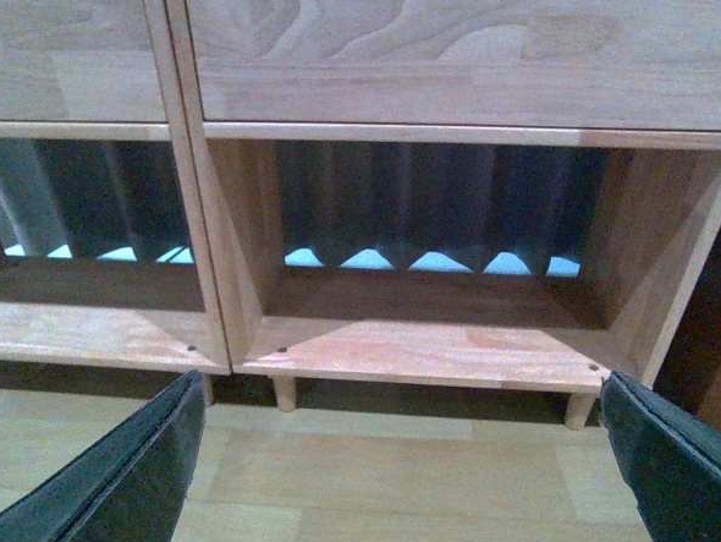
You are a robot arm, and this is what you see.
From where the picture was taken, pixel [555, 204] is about 847 mm away.
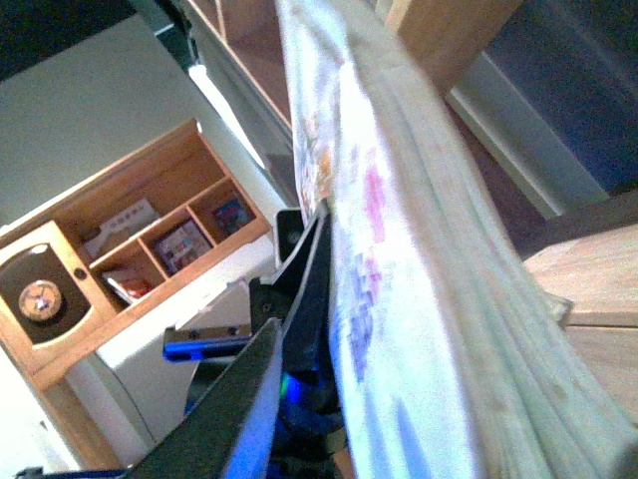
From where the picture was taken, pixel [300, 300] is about 173 mm away.
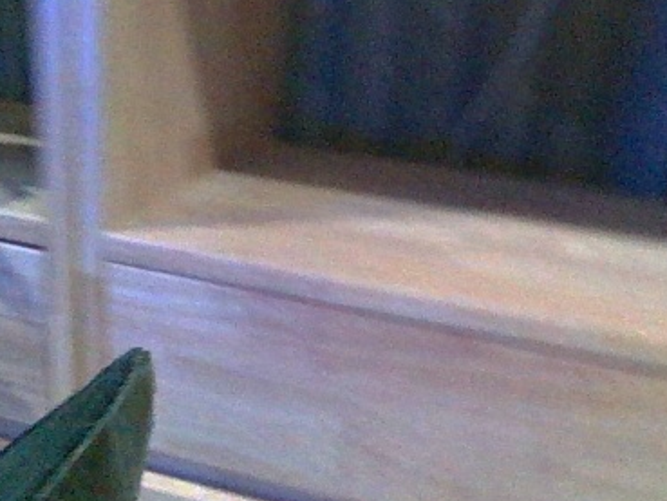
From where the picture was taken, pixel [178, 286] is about 444 mm away.
